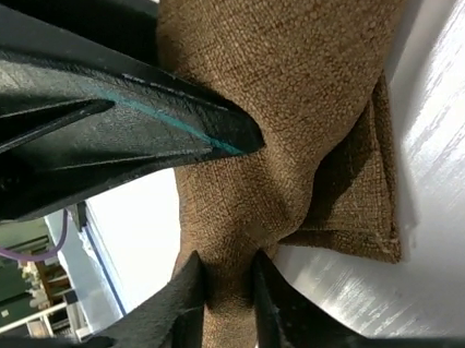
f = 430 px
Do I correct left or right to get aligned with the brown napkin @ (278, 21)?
right
